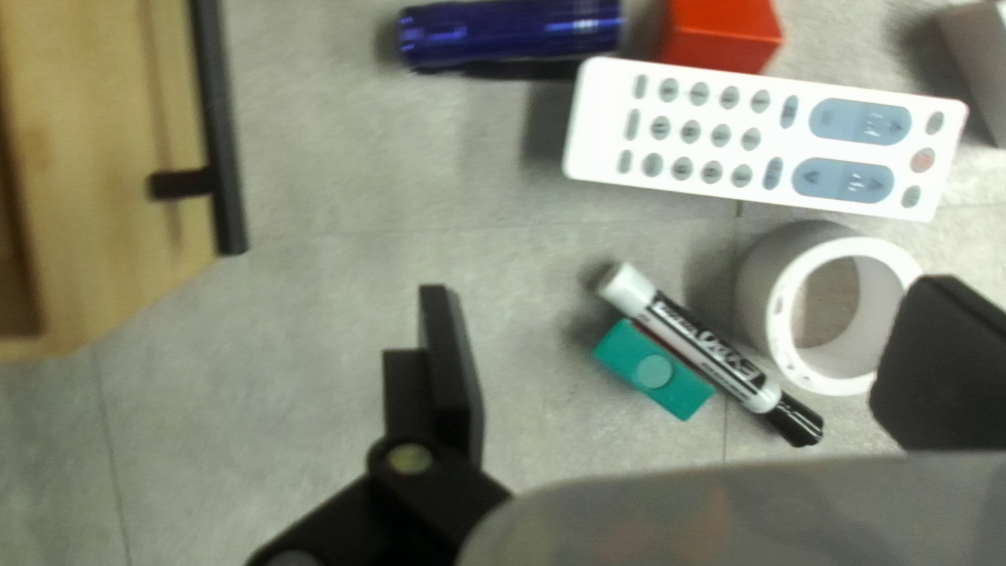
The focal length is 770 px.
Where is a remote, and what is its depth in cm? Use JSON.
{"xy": [763, 164], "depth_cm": 30.9}
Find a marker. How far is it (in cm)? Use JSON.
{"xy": [715, 345], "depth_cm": 34.3}
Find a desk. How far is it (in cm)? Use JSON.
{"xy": [284, 435], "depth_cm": 39.1}
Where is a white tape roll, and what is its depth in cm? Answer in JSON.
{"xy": [769, 316], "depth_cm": 31.7}
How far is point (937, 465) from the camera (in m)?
0.08
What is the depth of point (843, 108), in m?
0.30
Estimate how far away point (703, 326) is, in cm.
34.5
